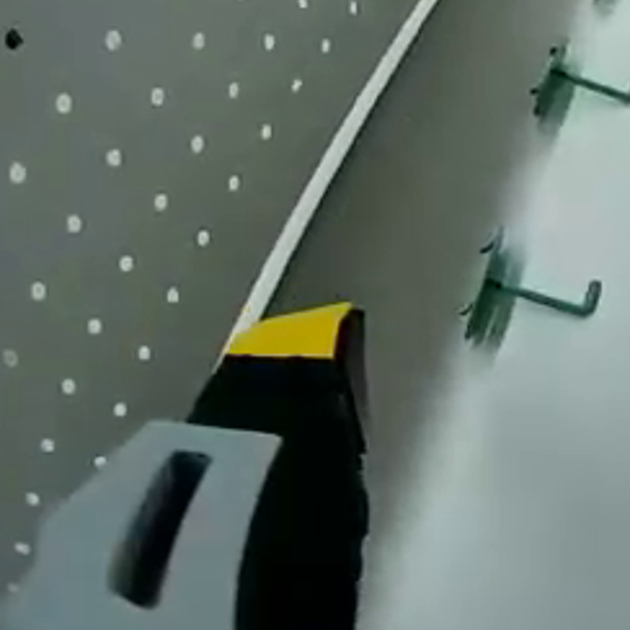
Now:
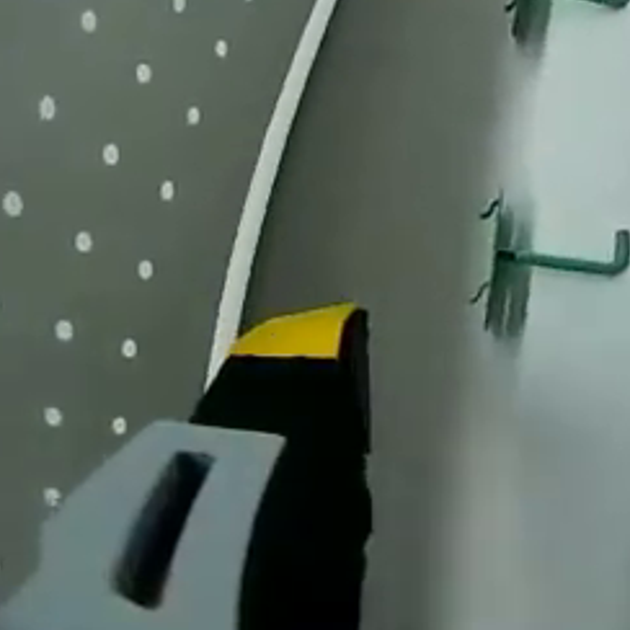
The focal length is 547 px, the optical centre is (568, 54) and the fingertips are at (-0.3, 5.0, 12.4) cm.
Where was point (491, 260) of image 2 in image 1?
[481, 285]
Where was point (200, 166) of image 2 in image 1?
[232, 220]
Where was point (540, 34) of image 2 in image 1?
[558, 119]
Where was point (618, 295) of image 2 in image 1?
[586, 332]
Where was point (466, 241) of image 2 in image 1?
[464, 268]
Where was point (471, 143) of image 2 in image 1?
[484, 192]
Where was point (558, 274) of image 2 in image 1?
[537, 308]
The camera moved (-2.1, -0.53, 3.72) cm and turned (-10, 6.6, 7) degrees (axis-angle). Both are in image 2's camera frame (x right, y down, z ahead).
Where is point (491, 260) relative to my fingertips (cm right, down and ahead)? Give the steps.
Same point in image 1: (481, 285)
Lens distortion: too large to triangulate
Depth by eye ≈ 15.6 cm
Right of the camera ≈ -2.3 cm
Down from the camera ≈ 6.2 cm
From the fingertips = (right, down, depth) - fingertips = (-2.3, 6.2, 15.6) - (-0.3, 5.0, 12.4) = (-2.0, 1.2, 3.2) cm
Would closing now pinch that exact spot? no
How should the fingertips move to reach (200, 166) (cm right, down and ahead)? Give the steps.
Same point in image 1: (232, 220)
Lens distortion: too large to triangulate
Depth by eye ≈ 14.6 cm
Right of the camera ≈ -12.0 cm
Down from the camera ≈ 3.6 cm
From the fingertips = (right, down, depth) - fingertips = (-12.0, 3.6, 14.6) - (-0.3, 5.0, 12.4) = (-11.7, -1.4, 2.2) cm
Would closing now pinch that exact spot? no
